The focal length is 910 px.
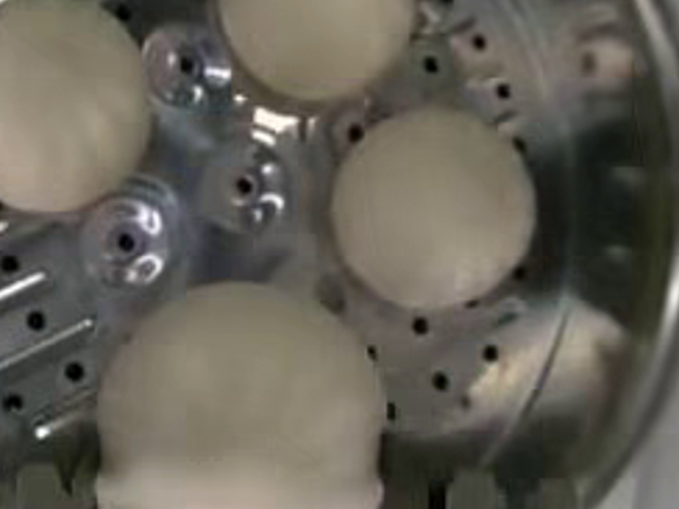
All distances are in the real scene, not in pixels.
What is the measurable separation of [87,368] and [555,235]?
0.597 ft

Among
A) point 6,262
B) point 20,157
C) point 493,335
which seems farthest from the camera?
point 493,335

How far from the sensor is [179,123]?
13.49 inches

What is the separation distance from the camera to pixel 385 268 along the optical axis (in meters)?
0.33

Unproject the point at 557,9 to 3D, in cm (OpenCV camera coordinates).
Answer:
(7.8, -9.0, 34.8)

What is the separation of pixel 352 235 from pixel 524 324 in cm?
7.5

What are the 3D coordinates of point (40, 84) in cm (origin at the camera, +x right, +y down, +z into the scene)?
(-9.7, -5.5, 28.4)

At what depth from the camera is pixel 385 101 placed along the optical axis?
360mm

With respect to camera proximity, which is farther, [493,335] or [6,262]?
[493,335]

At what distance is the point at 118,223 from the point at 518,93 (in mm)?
162

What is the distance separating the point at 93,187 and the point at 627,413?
18.6 centimetres

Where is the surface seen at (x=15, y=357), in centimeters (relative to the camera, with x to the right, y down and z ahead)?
(-11.7, 3.7, 31.6)

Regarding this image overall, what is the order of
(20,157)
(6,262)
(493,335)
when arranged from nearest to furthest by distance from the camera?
1. (20,157)
2. (6,262)
3. (493,335)

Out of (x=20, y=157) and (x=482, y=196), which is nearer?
(x=20, y=157)

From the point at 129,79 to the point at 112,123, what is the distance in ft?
0.06

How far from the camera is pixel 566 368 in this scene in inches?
13.48

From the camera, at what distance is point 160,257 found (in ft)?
1.09

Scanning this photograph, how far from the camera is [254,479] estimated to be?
223 mm

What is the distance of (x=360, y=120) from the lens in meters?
0.35

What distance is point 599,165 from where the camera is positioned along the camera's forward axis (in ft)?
1.13

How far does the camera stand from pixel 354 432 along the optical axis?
234 millimetres

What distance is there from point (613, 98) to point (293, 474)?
7.47 inches
